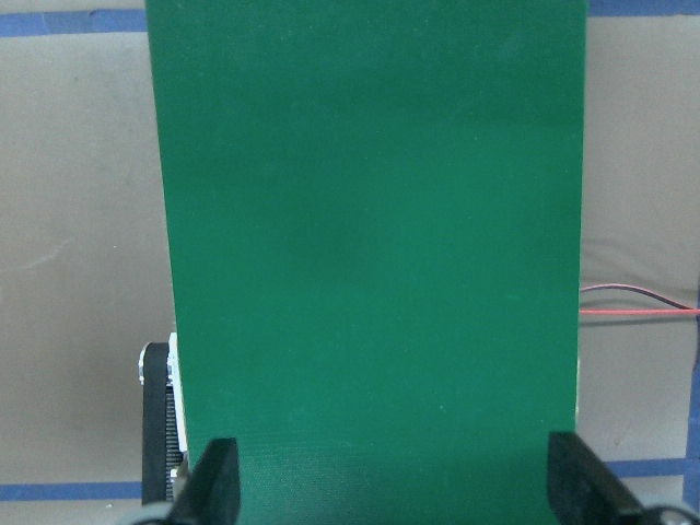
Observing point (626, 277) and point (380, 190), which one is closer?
point (380, 190)

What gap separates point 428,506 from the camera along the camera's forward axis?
0.652ft

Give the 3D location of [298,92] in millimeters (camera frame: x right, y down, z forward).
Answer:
(-18, -58, 174)

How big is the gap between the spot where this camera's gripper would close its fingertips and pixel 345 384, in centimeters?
3.6

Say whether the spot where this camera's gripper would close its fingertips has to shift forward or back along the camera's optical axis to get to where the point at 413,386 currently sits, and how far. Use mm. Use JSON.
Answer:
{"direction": "forward", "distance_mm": 31}

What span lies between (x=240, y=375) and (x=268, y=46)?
117mm

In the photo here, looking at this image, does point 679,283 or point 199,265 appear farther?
point 679,283

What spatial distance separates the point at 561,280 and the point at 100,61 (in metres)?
0.228

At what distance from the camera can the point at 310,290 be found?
18.4 cm

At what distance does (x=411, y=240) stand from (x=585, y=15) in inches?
3.75

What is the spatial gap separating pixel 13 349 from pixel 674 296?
0.342m

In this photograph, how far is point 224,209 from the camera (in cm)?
17.9

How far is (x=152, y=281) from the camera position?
25.7 cm

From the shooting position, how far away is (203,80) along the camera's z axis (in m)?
0.172

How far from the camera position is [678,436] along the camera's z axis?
272 mm

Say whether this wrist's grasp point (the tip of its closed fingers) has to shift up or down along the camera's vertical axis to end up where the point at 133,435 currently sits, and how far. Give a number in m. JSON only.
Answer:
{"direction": "down", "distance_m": 0.034}

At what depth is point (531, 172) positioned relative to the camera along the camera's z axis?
0.178 metres

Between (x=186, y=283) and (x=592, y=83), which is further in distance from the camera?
(x=592, y=83)

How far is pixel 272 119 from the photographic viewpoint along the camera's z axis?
0.175 m

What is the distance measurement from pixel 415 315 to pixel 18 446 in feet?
0.761

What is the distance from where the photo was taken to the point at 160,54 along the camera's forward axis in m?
0.170

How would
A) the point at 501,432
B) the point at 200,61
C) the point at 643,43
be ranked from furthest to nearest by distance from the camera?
1. the point at 643,43
2. the point at 501,432
3. the point at 200,61

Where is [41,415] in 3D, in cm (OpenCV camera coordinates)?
(-16.4, 8.1, 26.7)

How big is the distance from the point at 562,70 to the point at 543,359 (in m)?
0.103

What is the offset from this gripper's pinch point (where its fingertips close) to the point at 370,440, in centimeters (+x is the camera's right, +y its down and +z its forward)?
(-0.5, 1.0, 3.4)

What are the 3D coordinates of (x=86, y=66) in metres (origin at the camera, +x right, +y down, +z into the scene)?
(-0.126, -0.094, 0.241)

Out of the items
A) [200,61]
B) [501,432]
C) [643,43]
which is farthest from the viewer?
[643,43]
